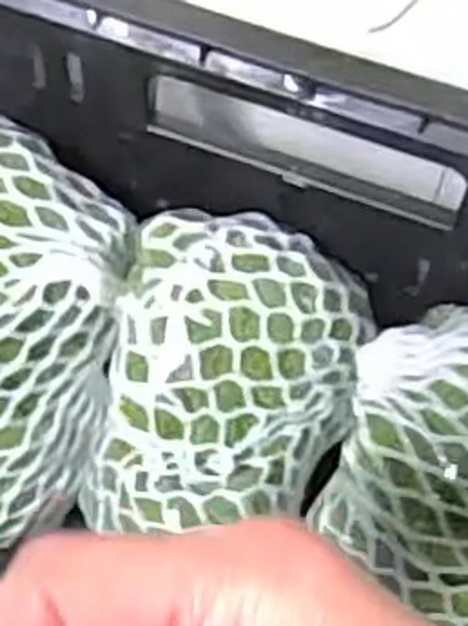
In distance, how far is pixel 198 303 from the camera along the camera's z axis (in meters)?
0.397

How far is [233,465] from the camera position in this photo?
404 mm

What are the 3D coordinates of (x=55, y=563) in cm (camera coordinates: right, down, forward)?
(-3.2, 4.5, 17.8)

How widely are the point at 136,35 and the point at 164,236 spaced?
0.076m

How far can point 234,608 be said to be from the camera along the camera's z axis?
0.557 ft

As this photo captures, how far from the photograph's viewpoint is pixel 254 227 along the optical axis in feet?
1.400

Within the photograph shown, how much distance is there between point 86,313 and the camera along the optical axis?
0.427m

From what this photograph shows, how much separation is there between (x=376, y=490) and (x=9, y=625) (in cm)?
23.3

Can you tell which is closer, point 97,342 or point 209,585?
point 209,585

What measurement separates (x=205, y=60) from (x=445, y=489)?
0.592ft

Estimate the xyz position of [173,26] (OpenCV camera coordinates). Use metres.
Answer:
(-0.023, -0.103, 0.392)

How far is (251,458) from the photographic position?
1.338 ft

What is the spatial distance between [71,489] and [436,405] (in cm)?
17.1

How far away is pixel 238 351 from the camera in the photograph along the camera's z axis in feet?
1.307

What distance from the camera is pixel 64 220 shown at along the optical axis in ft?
1.377

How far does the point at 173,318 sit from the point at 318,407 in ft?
0.231

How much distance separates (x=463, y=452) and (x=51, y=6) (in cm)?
22.6

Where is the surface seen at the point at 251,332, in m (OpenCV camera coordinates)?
(0.007, 0.008, 0.400)

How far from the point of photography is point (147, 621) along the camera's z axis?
0.574 ft
